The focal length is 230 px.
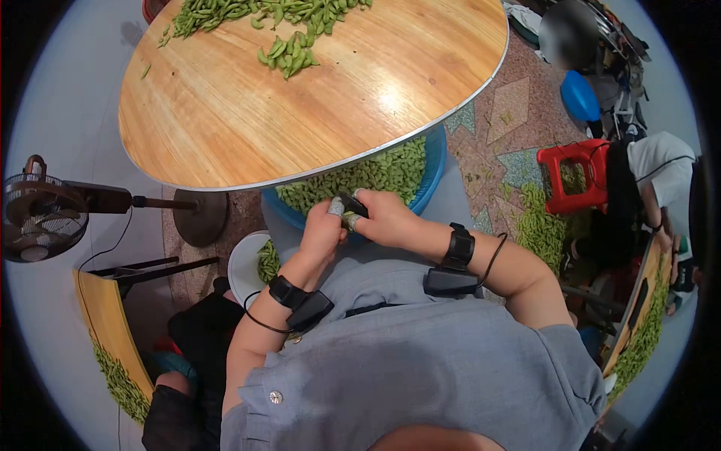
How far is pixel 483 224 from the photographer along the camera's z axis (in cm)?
103.5

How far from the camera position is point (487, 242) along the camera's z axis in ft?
0.900

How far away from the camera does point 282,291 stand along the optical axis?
0.306 m

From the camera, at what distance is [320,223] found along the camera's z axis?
0.340 meters

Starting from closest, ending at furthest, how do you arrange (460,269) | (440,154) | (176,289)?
(460,269), (440,154), (176,289)

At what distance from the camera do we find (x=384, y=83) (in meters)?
0.303

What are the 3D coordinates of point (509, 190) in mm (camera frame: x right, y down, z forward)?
(815, -134, 1031)

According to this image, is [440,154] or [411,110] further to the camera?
[440,154]

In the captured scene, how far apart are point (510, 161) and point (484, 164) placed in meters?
0.193

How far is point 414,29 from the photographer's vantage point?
0.306m

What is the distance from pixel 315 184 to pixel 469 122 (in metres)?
0.993

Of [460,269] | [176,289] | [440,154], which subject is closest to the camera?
[460,269]

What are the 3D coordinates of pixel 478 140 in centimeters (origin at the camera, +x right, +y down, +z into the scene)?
(62.9, -39.1, 103.2)

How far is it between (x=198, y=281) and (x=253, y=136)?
1241 millimetres

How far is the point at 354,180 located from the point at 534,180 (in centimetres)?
119.3

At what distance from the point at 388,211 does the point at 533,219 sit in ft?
3.855

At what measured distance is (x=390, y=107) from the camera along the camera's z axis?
0.303 metres

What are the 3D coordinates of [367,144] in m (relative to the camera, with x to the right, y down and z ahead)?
(0.014, -0.097, 0.306)

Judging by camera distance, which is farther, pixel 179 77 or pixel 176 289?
pixel 176 289

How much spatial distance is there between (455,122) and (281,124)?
102.9cm

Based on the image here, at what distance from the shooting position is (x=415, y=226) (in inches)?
11.67

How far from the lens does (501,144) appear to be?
3.399 feet
